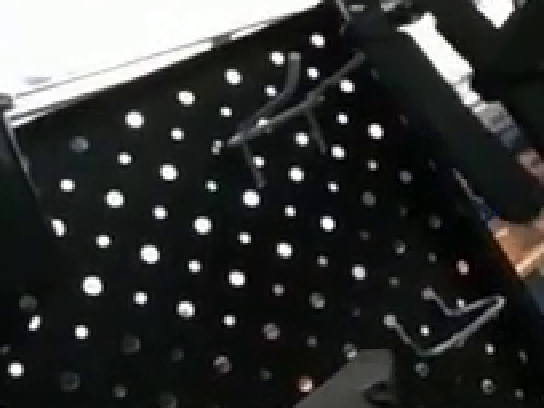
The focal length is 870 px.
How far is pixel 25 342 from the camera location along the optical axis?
315mm

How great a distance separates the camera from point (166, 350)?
1.095 ft

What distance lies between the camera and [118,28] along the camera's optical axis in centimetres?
370.4

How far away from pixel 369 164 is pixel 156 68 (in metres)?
0.103

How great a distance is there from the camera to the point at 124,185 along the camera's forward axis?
0.346 metres

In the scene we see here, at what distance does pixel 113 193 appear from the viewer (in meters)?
0.344

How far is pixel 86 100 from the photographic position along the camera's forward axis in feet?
1.143

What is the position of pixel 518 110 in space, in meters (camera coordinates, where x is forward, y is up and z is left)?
(0.299, 0.033, -0.088)

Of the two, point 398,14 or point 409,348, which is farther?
point 409,348

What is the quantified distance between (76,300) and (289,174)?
10.4 centimetres

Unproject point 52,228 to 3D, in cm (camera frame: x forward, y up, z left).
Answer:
(22.1, -0.6, 5.2)

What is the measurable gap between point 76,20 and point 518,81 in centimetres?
350.9

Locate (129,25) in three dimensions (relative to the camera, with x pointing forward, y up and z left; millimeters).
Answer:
(3713, 729, 563)

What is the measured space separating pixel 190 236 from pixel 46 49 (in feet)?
11.273

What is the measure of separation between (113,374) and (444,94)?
0.156 metres

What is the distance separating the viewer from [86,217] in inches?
13.25

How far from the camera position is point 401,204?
395 mm

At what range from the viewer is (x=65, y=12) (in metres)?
3.621

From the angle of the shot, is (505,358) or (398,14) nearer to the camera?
(398,14)

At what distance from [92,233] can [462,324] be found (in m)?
0.166
